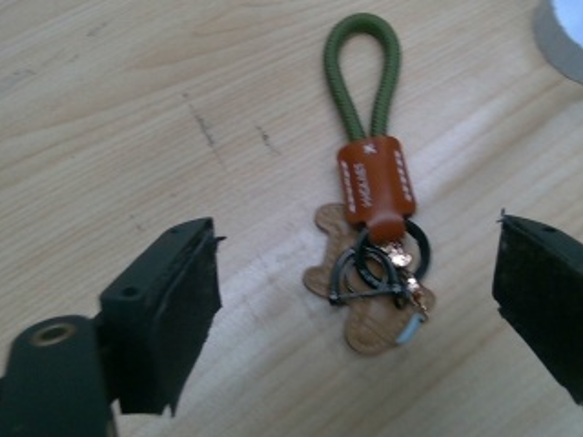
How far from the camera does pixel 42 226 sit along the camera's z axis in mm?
168

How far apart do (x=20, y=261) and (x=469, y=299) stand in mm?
177

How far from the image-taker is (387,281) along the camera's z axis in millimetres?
140

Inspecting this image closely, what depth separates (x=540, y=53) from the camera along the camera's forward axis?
0.542ft

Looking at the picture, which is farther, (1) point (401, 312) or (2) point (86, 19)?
(2) point (86, 19)

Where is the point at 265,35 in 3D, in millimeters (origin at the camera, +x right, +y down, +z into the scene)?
(-12, -83, 181)

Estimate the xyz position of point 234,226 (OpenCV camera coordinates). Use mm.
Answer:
(-23, 3, 160)

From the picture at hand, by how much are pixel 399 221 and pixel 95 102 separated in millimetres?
142

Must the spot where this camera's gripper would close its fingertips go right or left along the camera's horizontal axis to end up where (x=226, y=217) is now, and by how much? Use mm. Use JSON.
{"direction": "left", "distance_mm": 42}

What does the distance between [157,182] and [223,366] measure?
0.079m

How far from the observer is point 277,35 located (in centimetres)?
18.0

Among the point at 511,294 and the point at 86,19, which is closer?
the point at 511,294

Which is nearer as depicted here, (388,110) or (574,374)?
(574,374)

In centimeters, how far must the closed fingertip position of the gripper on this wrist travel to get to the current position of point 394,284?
3.7

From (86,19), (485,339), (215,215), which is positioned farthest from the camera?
(86,19)

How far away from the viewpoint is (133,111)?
0.178 meters

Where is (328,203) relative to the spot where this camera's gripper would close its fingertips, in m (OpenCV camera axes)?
(-0.001, -0.014, 0.046)

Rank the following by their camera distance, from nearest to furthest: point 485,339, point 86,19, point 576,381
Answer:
1. point 576,381
2. point 485,339
3. point 86,19

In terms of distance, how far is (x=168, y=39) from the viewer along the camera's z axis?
0.185m

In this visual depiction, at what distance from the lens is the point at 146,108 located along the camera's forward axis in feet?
0.582

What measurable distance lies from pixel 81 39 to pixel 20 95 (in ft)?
0.123

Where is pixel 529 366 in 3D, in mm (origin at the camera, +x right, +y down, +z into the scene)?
(85, 53, 135)

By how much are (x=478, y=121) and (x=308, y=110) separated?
0.071 m

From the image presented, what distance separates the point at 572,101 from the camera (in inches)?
6.22

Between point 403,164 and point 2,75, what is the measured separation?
18.6 centimetres

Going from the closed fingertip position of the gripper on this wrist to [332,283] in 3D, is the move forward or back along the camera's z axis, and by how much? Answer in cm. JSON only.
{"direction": "forward", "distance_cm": 3.0}

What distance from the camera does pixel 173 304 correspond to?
2.89 inches
